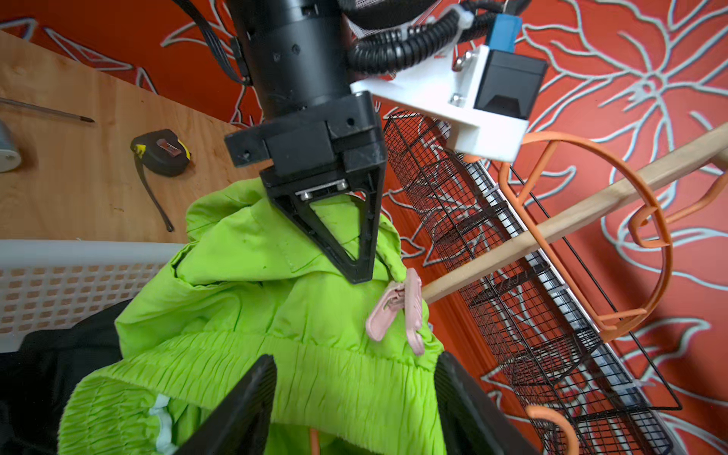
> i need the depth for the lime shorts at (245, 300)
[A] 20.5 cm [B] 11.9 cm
A
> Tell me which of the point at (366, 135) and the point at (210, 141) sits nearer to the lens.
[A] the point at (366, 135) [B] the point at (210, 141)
A
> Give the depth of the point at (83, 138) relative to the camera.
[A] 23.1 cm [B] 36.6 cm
B
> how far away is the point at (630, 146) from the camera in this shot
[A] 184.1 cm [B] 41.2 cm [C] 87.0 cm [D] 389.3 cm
B
